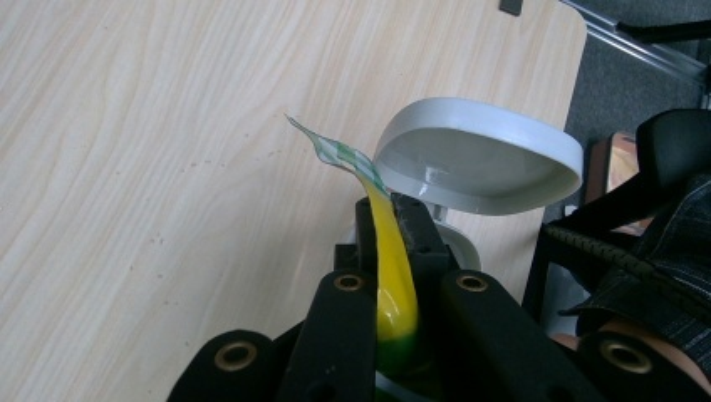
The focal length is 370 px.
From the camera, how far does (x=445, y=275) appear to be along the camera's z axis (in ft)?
0.246

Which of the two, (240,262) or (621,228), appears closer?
(240,262)

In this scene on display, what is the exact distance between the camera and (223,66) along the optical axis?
0.964 ft

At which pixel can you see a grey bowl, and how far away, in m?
(478, 158), 0.149 m

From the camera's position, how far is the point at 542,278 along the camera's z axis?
1.214 ft

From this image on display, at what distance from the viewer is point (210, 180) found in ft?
0.905

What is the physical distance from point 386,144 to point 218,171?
0.608ft

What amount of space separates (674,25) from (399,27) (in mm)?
1284

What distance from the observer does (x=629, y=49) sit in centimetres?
118.0

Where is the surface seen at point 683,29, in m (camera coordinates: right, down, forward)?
(0.989, -0.520, 1.095)

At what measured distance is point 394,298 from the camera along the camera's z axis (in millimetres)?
75

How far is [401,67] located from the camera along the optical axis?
12.53 inches

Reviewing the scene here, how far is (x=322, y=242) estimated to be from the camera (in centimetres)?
28.1

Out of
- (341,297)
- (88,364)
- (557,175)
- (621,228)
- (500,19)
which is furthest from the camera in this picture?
(621,228)

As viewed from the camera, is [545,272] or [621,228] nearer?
[545,272]

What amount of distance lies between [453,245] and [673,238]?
16.2 cm

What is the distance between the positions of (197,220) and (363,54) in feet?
0.635

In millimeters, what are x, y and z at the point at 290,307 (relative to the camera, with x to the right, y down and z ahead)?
(-48, 78, 268)
